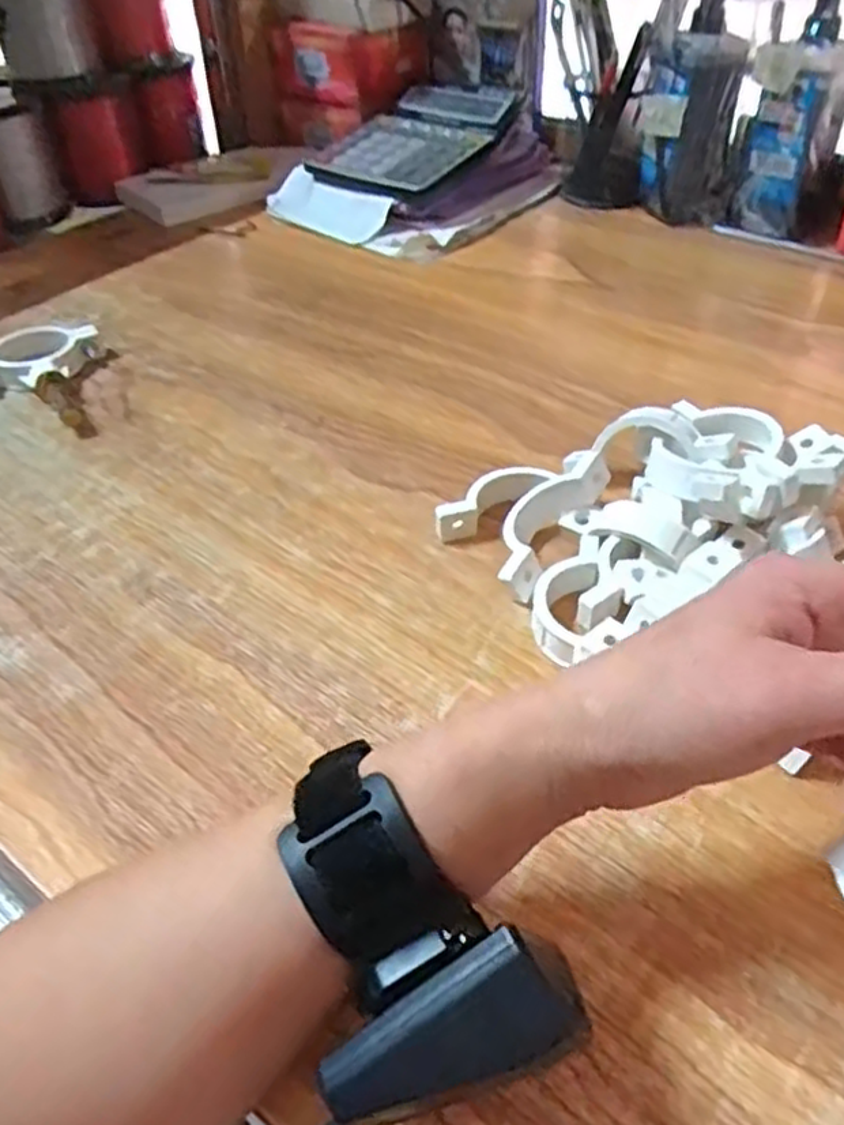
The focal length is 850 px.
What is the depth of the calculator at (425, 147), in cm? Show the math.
Opposite edges: (305, 167), (520, 94)
Real size ≈ 20.8 cm
Size in pixels = √((520 − 305)² + (167 − 94)²) = 227 px
Distance from the camera = focal length × real size / size in pixels = 850 × 20.8 / 227 = 77.9 cm
